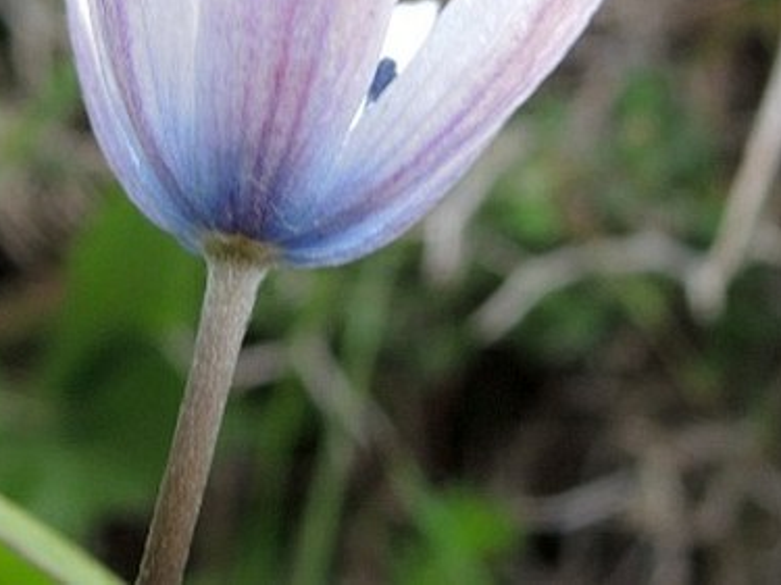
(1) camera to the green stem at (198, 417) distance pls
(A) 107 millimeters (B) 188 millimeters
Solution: (A) 107 millimeters
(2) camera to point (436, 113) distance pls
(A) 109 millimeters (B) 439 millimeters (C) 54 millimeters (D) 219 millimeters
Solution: (A) 109 millimeters
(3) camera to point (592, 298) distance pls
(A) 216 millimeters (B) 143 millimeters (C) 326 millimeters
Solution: (A) 216 millimeters
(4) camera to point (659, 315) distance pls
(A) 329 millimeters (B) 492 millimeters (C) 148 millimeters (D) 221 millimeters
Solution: (D) 221 millimeters
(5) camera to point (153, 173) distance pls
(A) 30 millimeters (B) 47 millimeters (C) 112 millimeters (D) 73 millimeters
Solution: (C) 112 millimeters
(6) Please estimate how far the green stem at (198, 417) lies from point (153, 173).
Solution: 10 millimeters.
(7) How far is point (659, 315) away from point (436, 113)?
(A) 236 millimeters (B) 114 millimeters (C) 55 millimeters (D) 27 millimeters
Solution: (B) 114 millimeters
